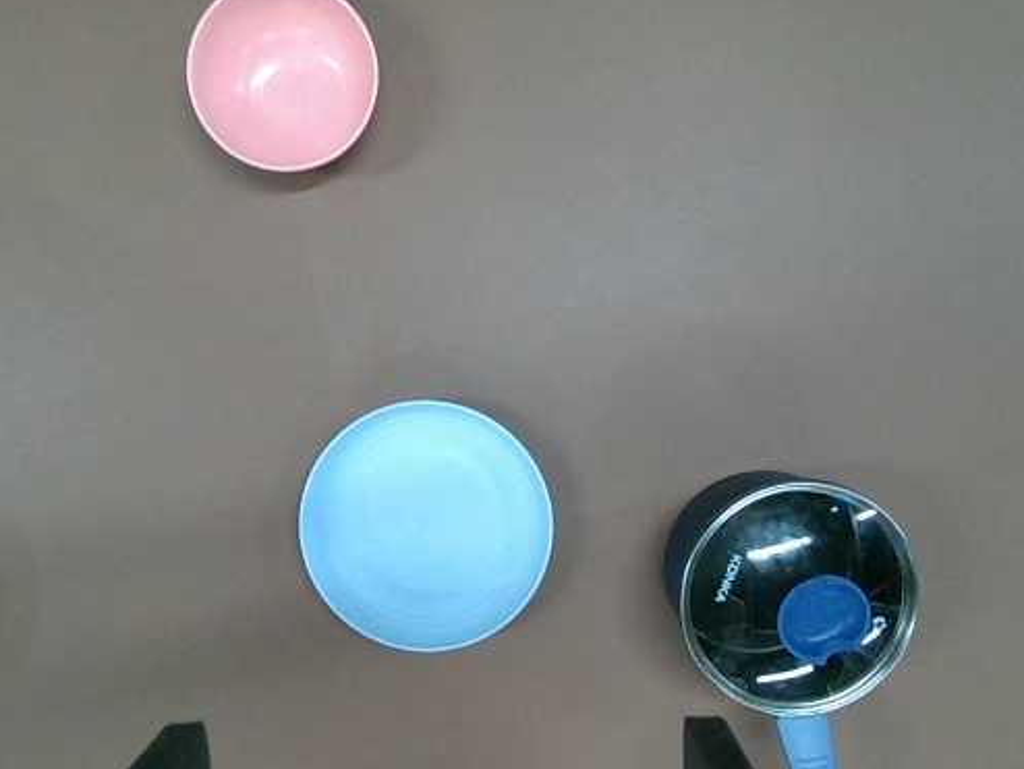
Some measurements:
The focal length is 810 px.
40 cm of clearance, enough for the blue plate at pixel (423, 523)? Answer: Yes.
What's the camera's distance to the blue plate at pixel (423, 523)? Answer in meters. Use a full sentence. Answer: The blue plate at pixel (423, 523) has a depth from the camera of 0.653 m.
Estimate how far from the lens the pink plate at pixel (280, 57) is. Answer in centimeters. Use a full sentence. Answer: The distance from the camera to the pink plate at pixel (280, 57) is 61.2 cm.
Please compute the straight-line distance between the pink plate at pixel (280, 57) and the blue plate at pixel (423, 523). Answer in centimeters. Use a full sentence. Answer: The actual distance between the pink plate at pixel (280, 57) and the blue plate at pixel (423, 523) is close to 37.9 cm.
